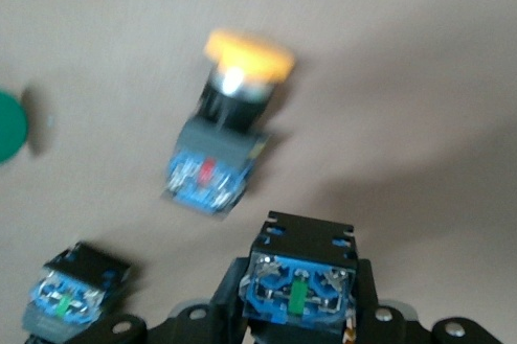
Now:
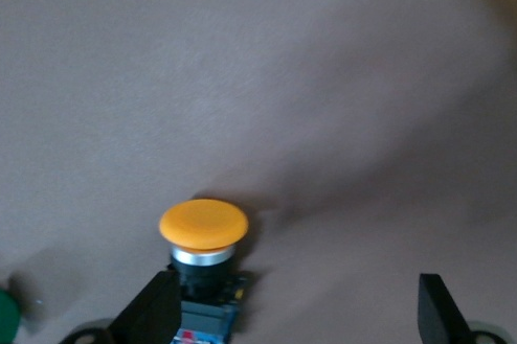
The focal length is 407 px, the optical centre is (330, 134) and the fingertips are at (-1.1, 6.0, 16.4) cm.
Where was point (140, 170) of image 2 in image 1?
[184, 6]
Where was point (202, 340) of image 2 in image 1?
[223, 171]
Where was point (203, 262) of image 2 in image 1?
[241, 95]
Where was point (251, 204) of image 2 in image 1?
[297, 53]
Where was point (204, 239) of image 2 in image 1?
[255, 62]
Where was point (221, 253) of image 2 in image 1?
[261, 90]
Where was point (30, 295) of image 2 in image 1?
[43, 109]
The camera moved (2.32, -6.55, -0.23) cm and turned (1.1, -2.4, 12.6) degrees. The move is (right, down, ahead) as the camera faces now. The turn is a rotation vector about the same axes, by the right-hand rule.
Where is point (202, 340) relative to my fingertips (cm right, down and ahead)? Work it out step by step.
Same point in image 1: (223, 171)
Lens distortion: small
Corrected for the turn = (223, 171) rotated by (-1.1, 2.4, -12.6) degrees = (252, 199)
Disparity in y = 199 - 340 = -141 px
Pixels from centre = 199 - 134 = 65 px
Depth = (focal length · move down - pixels from centre · move ahead) / disparity = (407 · (-6.55) - 65 · (-0.23)) / (-141) = (-2665.85 - (-14.95)) / (-141) = -2650.9 / (-141) = 18.8 cm
Right of the camera = (x - centre x) · depth / focal length = (202 - 330) · 18.8 / 407 = -5.9 cm
Down from the camera = (y - centre y) · depth / focal length = (340 - 134) · 18.8 / 407 = 9.5 cm
Offset = (right, down, depth) - fingertips = (-5.9, 9.5, 18.8) - (-1.1, 6.0, 16.4) = (-4.8, 3.5, 2.4) cm
Between the fingers? no
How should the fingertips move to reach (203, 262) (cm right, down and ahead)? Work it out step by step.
Same point in image 1: (241, 95)
Lens distortion: small
Corrected for the turn = (241, 95) rotated by (-1.1, 2.4, -12.6) degrees = (253, 121)
Disparity in y = 121 - 262 = -141 px
Pixels from centre = 121 - 134 = -13 px
Depth = (focal length · move down - pixels from centre · move ahead) / disparity = (407 · (-6.55) - (-13) · (-0.23)) / (-141) = (-2665.85 - 2.99) / (-141) = -2668.84 / (-141) = 18.9 cm
Right of the camera = (x - centre x) · depth / focal length = (203 - 330) · 18.9 / 407 = -5.9 cm
Down from the camera = (y - centre y) · depth / focal length = (262 - 134) · 18.9 / 407 = 5.9 cm
Offset = (right, down, depth) - fingertips = (-5.9, 5.9, 18.9) - (-1.1, 6.0, 16.4) = (-4.8, -0.1, 2.5) cm
Between the fingers? no
